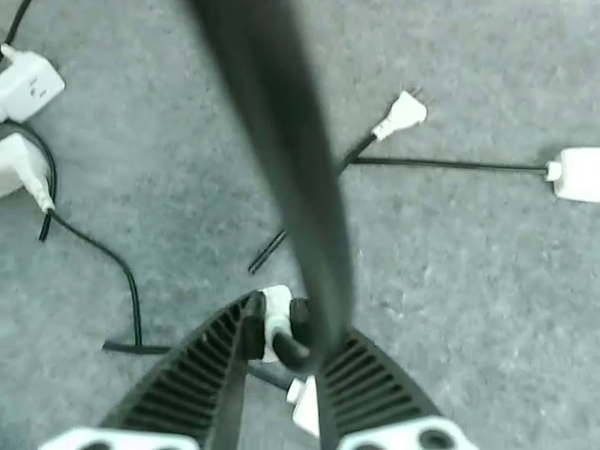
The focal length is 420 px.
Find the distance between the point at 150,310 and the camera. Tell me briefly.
The z-distance from the camera to the point at 150,310 is 0.272 meters.

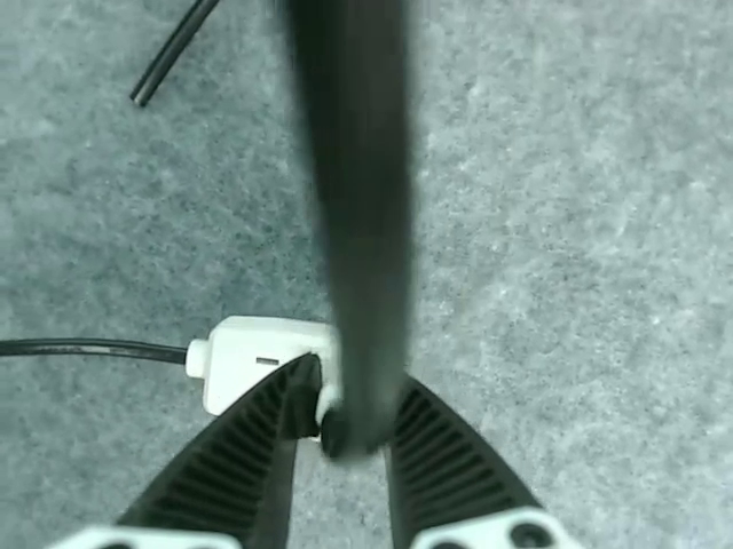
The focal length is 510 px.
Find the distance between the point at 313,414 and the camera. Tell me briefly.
The z-distance from the camera to the point at 313,414 is 0.116 meters.

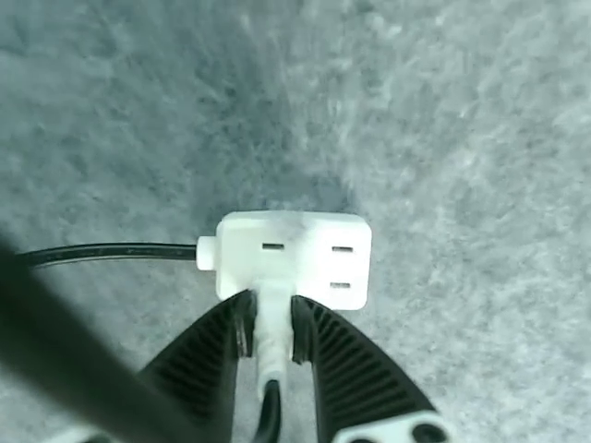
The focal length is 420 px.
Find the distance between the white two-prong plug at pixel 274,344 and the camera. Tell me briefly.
The z-distance from the camera to the white two-prong plug at pixel 274,344 is 0.110 meters.

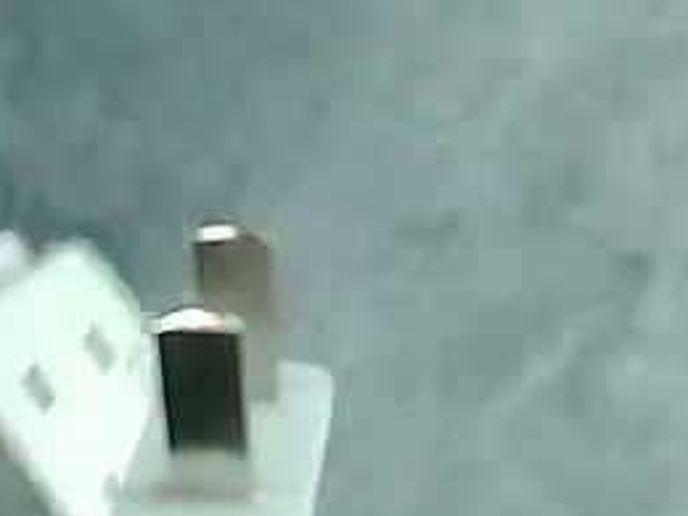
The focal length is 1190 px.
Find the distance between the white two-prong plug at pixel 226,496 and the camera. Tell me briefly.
The z-distance from the camera to the white two-prong plug at pixel 226,496 is 0.100 meters.

